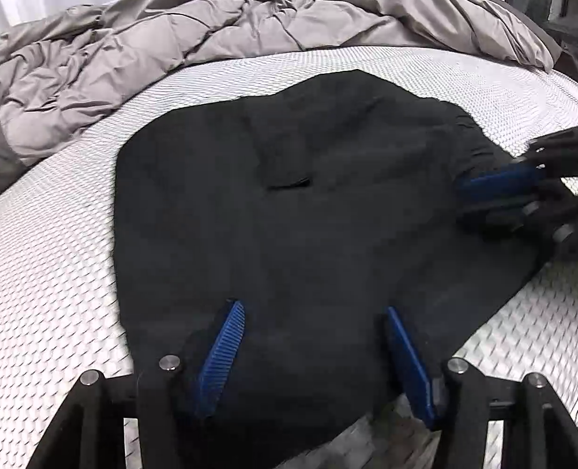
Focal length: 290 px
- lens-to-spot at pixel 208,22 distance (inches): 19.9
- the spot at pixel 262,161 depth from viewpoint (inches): 7.8
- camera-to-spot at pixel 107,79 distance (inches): 16.2
